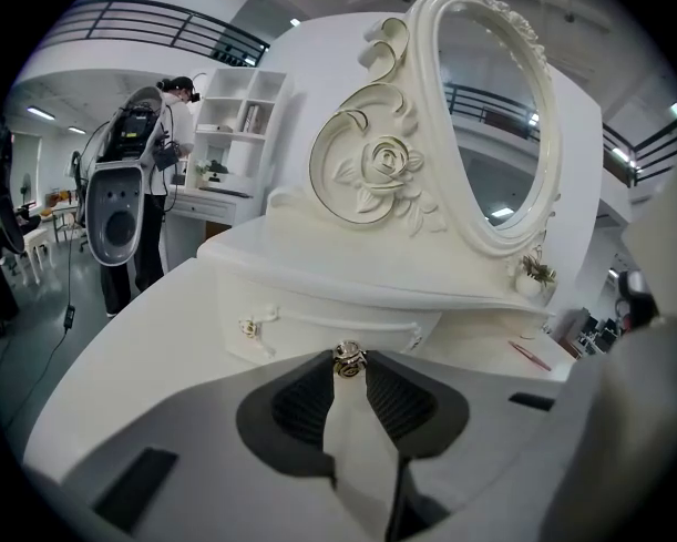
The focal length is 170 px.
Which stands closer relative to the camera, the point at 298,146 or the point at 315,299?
the point at 315,299

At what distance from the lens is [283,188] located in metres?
0.181

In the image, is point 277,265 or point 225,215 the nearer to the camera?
point 277,265

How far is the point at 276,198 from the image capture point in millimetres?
183

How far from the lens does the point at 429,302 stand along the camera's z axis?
0.366 ft

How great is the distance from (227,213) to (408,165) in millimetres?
1202

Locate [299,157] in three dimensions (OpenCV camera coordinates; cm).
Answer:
(-35.8, -102.2, 132.7)

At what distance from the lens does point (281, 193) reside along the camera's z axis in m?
0.181

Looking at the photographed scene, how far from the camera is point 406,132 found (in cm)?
16.5

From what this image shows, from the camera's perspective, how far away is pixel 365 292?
0.100 metres

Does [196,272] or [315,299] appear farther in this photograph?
[196,272]

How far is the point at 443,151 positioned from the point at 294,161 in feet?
5.082

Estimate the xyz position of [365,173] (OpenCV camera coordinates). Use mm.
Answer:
(29, -109, 170)

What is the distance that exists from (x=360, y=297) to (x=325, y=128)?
0.594 feet

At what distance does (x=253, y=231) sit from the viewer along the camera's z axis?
0.124m

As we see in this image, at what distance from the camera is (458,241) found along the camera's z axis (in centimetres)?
24.1

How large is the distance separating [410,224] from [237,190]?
172.6 cm

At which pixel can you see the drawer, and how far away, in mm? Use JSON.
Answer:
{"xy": [322, 318], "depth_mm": 107}
